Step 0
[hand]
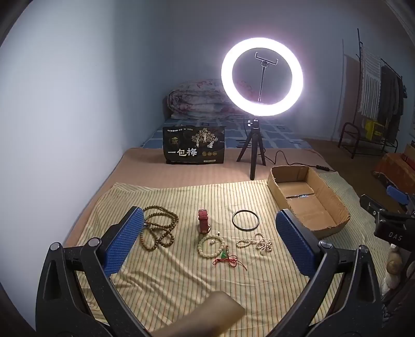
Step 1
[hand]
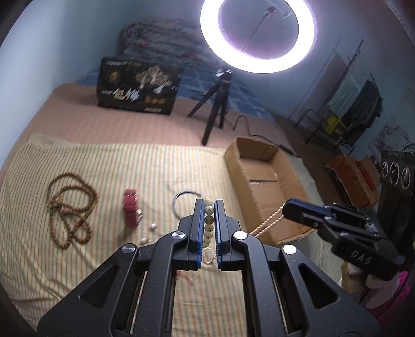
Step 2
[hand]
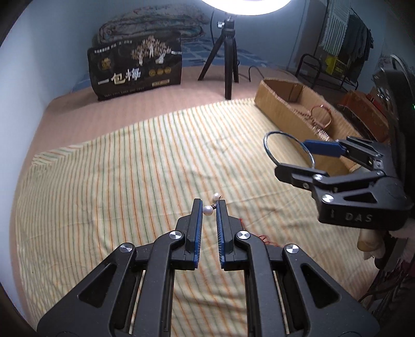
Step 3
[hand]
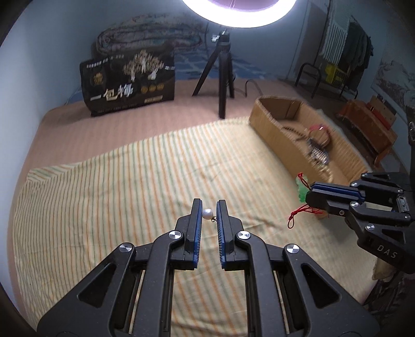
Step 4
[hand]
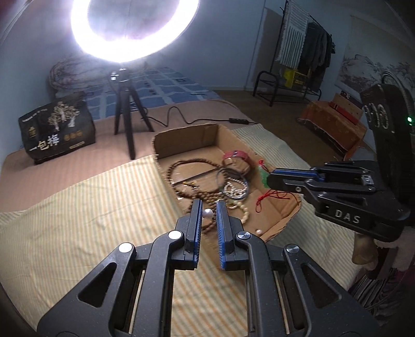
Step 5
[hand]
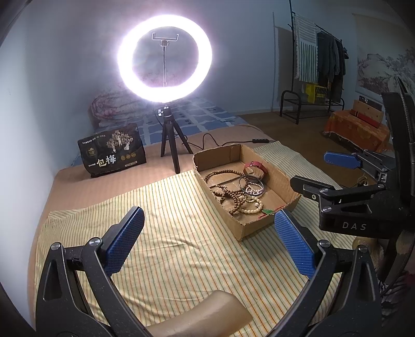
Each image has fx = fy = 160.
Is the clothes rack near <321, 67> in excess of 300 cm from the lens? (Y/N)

N

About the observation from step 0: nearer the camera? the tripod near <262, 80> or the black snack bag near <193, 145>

The tripod

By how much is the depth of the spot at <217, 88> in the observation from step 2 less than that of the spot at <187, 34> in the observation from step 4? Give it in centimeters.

82.4 cm

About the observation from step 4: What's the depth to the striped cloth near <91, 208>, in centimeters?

22.2 cm

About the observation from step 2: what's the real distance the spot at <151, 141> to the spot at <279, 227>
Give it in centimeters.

22.2 cm

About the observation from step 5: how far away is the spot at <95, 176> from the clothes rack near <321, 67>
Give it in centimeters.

258.0 cm

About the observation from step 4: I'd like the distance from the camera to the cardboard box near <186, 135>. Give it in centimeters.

33.8 cm

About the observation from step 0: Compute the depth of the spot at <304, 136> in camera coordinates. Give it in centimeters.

182.3 cm

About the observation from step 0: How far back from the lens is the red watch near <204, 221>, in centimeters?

32.5 cm

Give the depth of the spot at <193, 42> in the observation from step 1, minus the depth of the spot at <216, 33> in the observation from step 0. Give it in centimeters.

-38.9 cm

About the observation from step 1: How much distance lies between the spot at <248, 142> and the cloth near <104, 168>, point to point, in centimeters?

33.6 cm

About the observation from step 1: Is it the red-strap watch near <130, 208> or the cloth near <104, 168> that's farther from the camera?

The cloth

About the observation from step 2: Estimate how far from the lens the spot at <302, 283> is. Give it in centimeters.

4.1 cm

